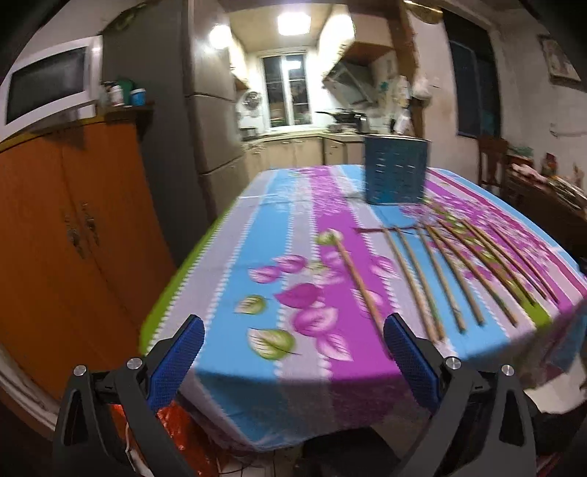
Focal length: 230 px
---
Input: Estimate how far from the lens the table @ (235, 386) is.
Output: 0.168m
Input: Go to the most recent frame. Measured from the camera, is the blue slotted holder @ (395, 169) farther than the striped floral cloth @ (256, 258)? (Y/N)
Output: Y
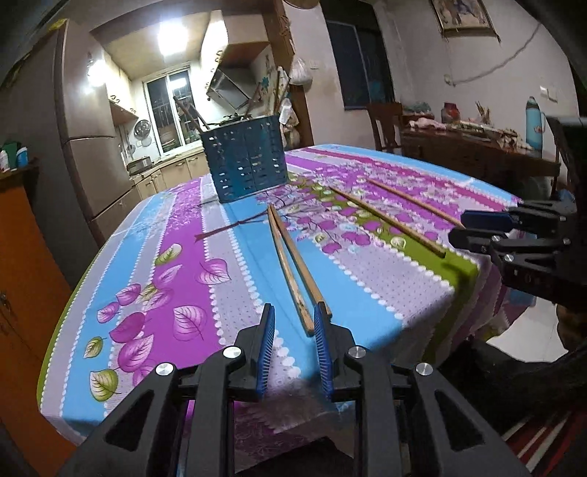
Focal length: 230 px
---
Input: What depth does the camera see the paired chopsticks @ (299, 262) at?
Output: 0.207m
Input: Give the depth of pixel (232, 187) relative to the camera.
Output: 0.396m
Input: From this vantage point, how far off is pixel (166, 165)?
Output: 2.591m
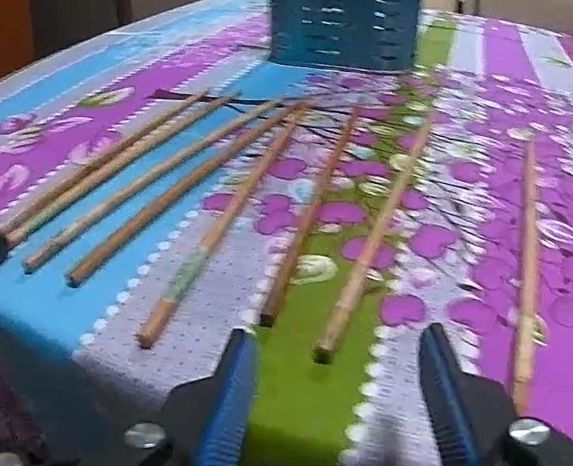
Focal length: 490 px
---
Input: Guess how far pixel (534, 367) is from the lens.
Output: 0.152m
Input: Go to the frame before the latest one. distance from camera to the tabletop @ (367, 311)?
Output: 0.150m
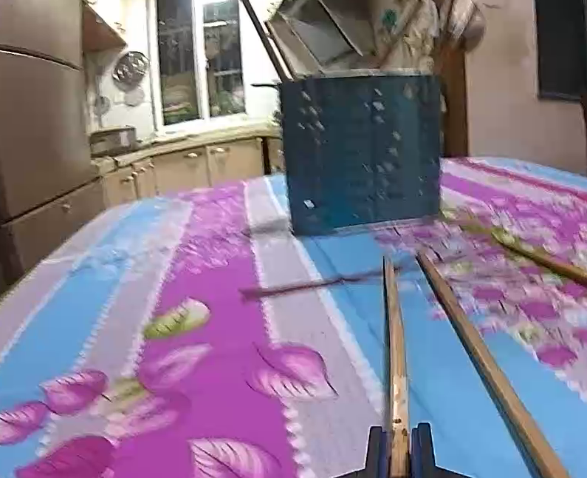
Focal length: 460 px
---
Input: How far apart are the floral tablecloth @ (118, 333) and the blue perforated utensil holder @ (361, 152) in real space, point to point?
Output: 0.246m
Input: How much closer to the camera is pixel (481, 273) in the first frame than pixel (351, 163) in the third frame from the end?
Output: 0.274m
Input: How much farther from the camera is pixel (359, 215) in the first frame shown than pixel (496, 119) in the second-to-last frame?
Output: 0.070m
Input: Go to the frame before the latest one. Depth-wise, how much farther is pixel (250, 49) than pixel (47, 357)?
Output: 0.329m
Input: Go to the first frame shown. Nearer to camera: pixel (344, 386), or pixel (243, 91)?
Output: Pixel (344, 386)
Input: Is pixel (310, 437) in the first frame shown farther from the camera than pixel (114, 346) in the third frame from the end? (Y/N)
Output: Y
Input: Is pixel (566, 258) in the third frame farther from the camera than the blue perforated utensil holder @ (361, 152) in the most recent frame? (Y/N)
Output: N
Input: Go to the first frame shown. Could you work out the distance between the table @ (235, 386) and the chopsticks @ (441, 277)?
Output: 0.252m
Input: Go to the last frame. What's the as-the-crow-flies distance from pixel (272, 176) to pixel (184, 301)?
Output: 0.521m
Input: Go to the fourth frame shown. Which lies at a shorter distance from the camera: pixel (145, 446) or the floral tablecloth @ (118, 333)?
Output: Pixel (145, 446)
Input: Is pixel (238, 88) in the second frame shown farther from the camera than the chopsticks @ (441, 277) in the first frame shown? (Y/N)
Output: Y
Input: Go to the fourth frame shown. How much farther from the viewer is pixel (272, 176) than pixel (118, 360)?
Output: 0.566m
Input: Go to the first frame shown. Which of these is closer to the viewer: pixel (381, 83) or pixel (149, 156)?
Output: Pixel (149, 156)
